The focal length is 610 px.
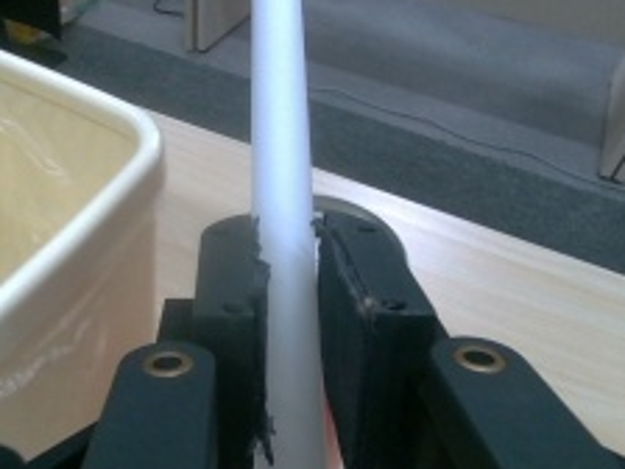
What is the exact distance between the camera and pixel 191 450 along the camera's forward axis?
0.183 ft

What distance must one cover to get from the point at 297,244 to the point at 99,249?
4.37 inches

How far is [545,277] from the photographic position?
40.7 centimetres

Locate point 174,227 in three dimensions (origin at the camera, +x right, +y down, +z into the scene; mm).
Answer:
(-91, -5, 391)

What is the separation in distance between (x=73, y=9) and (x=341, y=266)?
2.07m

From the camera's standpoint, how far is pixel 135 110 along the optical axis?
22.4 centimetres

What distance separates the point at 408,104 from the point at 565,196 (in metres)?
0.48

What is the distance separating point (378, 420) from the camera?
0.259ft

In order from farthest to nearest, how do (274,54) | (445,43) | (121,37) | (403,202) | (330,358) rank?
1. (445,43)
2. (121,37)
3. (403,202)
4. (274,54)
5. (330,358)

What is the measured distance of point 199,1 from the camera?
1.70m

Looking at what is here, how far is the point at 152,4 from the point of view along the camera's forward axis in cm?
198.6

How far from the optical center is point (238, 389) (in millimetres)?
77

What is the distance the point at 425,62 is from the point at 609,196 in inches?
26.79

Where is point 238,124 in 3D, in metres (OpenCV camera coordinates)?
(-0.197, -0.291, 1.582)

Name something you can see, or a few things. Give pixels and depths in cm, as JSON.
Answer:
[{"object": "long white plastic straw", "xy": [285, 166], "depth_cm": 11.8}]

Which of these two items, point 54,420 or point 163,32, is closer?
point 54,420

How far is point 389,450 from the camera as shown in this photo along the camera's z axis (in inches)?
3.18

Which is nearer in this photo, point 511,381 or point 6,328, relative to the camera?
point 511,381
